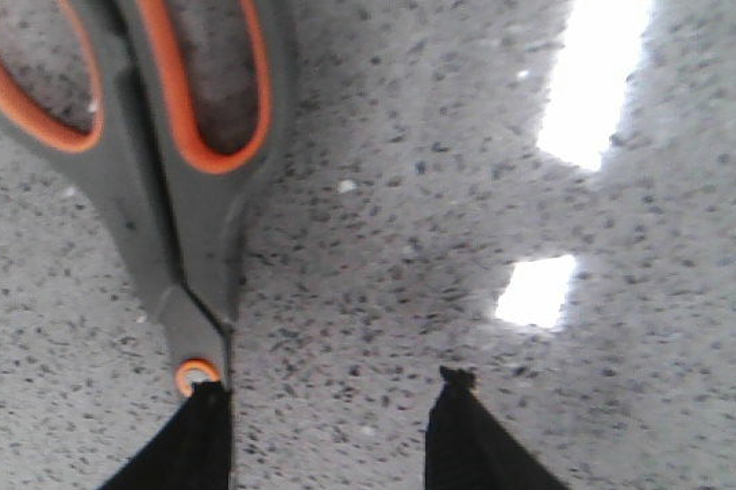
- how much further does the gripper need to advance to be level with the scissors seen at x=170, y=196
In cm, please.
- 5.4 cm
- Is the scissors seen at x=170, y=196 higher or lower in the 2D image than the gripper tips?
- higher
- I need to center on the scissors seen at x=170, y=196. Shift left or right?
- left
